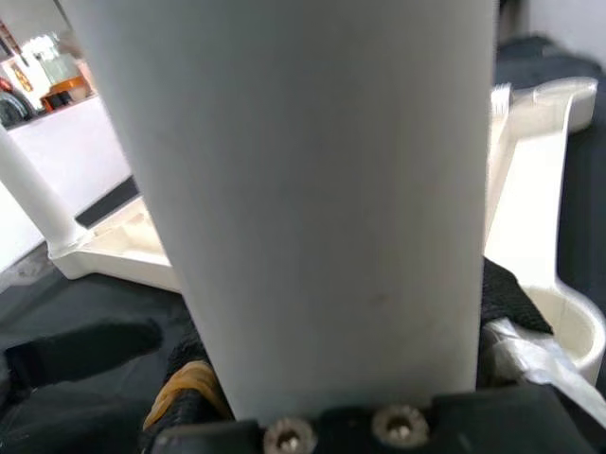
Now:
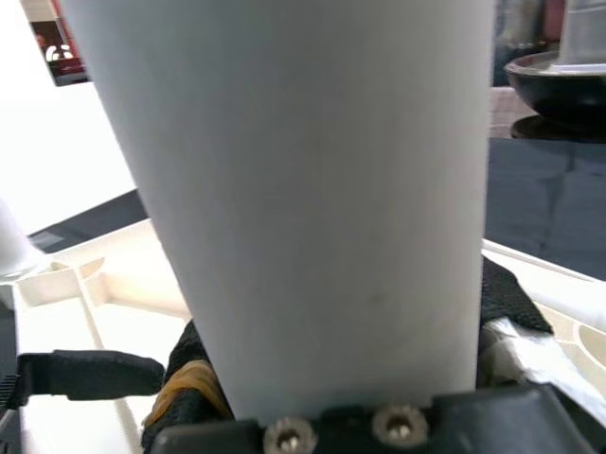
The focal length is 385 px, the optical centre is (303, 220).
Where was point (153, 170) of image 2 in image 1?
on the gripper
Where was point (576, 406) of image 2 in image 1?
on the gripper
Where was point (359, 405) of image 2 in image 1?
on the gripper
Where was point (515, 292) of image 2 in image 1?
on the gripper
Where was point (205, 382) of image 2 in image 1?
on the gripper
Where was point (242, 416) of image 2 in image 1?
on the gripper
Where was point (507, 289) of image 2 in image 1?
on the gripper
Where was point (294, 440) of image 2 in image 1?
on the gripper
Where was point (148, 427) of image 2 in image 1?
on the gripper
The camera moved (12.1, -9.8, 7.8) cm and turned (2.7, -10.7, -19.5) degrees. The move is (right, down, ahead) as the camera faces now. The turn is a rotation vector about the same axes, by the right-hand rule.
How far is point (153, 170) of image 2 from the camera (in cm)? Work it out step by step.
Same point in image 1: it moves with the camera, so can't triangulate
Depth ≈ 5.3 cm
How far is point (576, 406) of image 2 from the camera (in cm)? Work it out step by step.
Same point in image 1: it moves with the camera, so can't triangulate
Depth ≈ 6.2 cm
